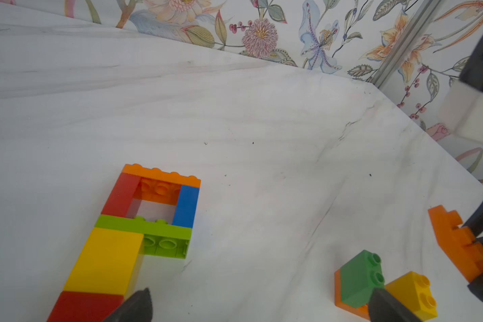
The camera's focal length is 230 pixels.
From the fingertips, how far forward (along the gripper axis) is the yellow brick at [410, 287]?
Around 6.0 cm

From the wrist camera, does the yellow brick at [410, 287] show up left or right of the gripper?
Right

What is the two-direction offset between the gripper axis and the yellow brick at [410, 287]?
Right by 11.7 cm, down by 6.8 cm

